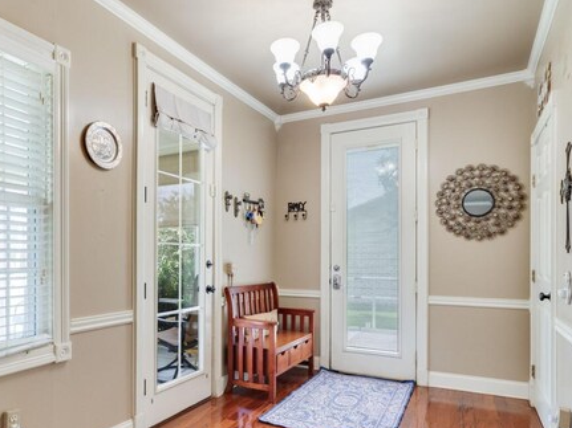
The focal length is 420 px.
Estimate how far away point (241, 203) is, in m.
3.835
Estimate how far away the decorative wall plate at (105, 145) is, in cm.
240.2
